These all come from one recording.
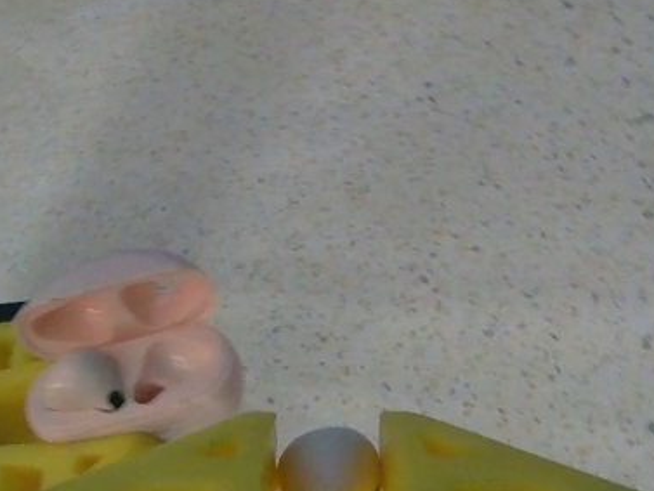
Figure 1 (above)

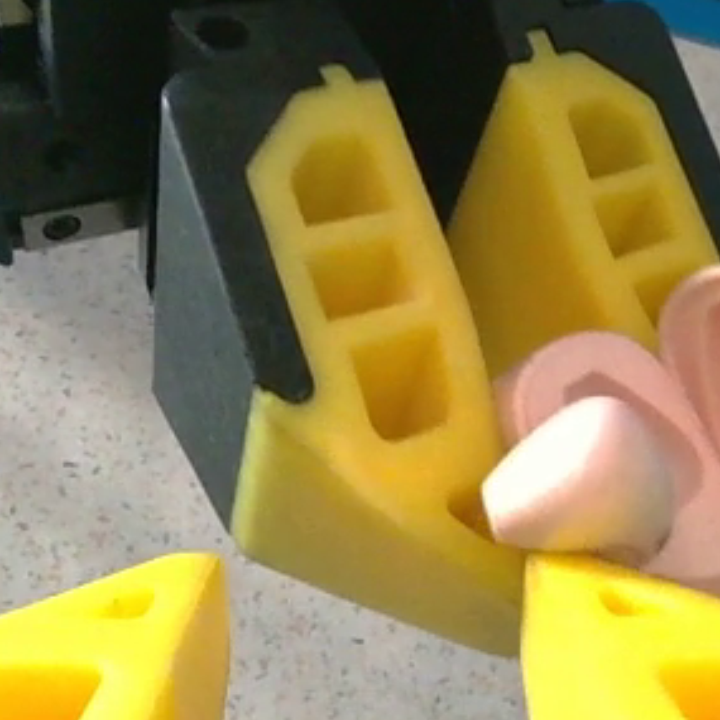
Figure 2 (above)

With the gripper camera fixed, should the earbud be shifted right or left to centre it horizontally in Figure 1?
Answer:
Right.
